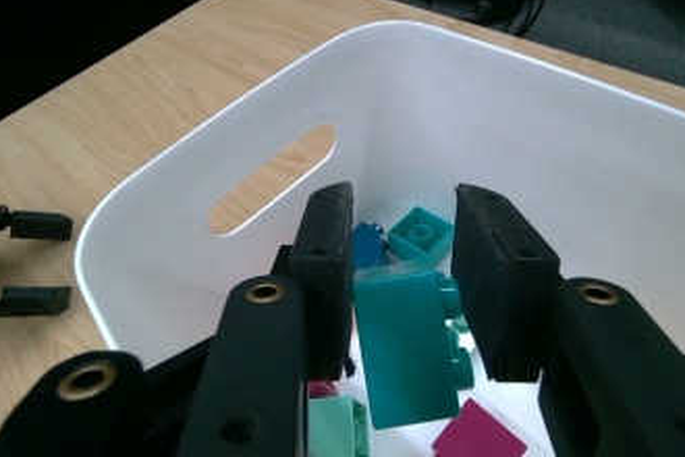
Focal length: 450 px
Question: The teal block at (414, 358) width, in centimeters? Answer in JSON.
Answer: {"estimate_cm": 1.9}

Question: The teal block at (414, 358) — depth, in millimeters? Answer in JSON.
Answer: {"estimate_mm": 87}

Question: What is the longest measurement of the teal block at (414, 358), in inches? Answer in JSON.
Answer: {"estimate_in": 1.1}

